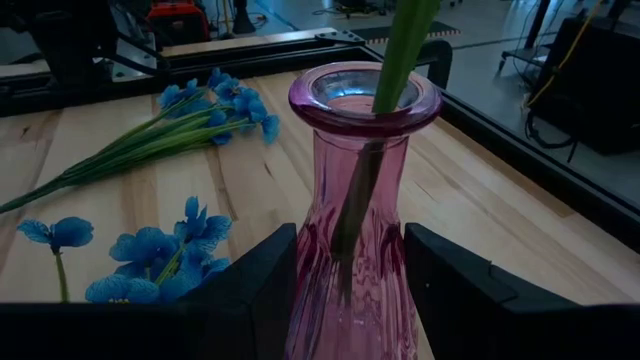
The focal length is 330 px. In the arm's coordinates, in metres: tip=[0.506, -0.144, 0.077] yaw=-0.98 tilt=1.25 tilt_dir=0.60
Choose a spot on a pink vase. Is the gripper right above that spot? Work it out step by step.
Pink vase: at (362, 200)
Where the gripper would land: (354, 236)
Offset right in the picture: about 0.001 m
Offset up in the picture: about -0.010 m, after correcting for the viewing angle (in raw pixels, the point is above the landing spot)
Picture right, in the arm's axes = (cos(yaw), sin(yaw)) = (cos(-0.98), sin(-0.98)) = (0.557, -0.830)
Picture up, in the arm's axes = (-sin(yaw), cos(yaw)) = (0.830, 0.557)
Move = offset right * picture right + offset up * picture up = 0.001 * (0.557, -0.830) + (-0.010) * (0.830, 0.557) = (-0.008, -0.006) m
Target = tip + move = (0.506, -0.144) + (-0.008, -0.006) = (0.498, -0.150) m
Length of the move = sqrt((-0.008)^2 + (-0.006)^2) = 0.010 m
Lined up (within 0.02 m)? 0.010 < 0.02, so yes
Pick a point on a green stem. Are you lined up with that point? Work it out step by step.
Green stem: at (395, 60)
Where the gripper would land: (354, 236)
Offset right in the picture: about 0.007 m
Offset up in the picture: about -0.001 m
Picture right, in the arm's axes = (cos(yaw), sin(yaw)) = (cos(-0.98), sin(-0.98)) = (0.557, -0.830)
Picture up, in the arm's axes = (-sin(yaw), cos(yaw)) = (0.830, 0.557)
Move = offset right * picture right + offset up * picture up = 0.007 * (0.557, -0.830) + (-0.001) * (0.830, 0.557) = (0.003, -0.006) m
Target = tip + move = (0.506, -0.144) + (0.003, -0.006) = (0.509, -0.150) m
Length of the move = sqrt(0.003^2 + (-0.006)^2) = 0.007 m
Lined up (within 0.02 m)? 0.007 < 0.02, so yes
